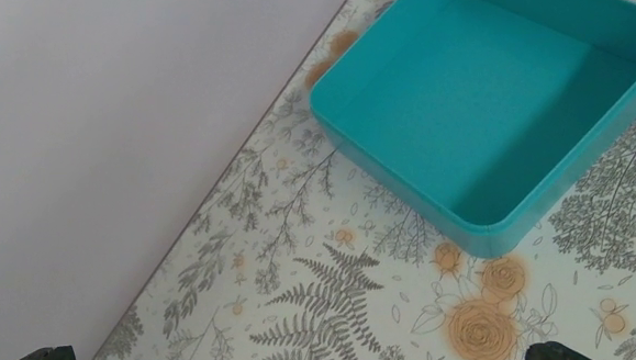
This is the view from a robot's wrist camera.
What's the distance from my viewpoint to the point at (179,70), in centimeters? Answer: Approximately 37.5 cm
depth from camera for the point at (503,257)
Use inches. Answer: Approximately 13.2 in
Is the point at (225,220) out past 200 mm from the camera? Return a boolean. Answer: True
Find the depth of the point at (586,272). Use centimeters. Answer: Approximately 31.4 cm
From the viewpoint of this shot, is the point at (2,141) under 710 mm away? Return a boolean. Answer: True
